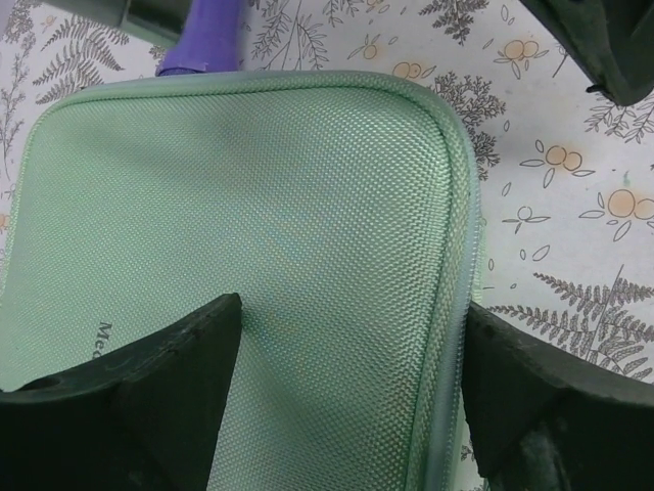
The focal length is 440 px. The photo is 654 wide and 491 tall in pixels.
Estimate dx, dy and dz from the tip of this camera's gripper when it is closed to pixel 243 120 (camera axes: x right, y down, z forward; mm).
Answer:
(-35, -64, 6)

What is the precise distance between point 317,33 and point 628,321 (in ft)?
0.762

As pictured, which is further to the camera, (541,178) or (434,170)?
(541,178)

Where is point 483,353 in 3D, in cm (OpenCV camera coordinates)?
(4.1, 2.8, 11.1)

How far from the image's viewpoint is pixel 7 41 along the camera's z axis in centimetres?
40.3

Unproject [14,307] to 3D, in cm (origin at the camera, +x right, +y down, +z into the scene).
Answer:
(-13.9, 2.8, 20.1)

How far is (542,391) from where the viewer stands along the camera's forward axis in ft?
0.251

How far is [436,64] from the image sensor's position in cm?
23.8

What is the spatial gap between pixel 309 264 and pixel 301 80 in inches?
2.44

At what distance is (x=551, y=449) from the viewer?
0.073 meters

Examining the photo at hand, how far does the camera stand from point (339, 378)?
0.429ft

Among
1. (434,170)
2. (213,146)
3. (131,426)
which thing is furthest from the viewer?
(213,146)

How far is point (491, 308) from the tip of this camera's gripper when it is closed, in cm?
9.7

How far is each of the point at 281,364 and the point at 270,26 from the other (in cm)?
23.4

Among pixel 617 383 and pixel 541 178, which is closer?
pixel 617 383

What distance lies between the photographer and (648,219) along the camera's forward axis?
188mm

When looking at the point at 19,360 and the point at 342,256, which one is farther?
the point at 19,360

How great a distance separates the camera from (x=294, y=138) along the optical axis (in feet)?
0.478

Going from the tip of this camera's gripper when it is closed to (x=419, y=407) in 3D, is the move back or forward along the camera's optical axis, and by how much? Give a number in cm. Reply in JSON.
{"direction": "back", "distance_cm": 2.8}

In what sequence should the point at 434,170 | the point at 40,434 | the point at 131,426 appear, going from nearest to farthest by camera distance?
the point at 40,434, the point at 131,426, the point at 434,170

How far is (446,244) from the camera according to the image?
0.123 meters

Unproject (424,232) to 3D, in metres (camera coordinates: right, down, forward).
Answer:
(0.028, -0.004, 0.125)

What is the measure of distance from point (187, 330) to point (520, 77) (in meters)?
0.203

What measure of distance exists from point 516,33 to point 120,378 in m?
0.238

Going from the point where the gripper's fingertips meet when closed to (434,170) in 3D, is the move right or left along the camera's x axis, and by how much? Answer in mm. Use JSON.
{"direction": "right", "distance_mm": 26}

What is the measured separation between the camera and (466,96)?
22.9cm

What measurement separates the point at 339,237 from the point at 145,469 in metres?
0.079
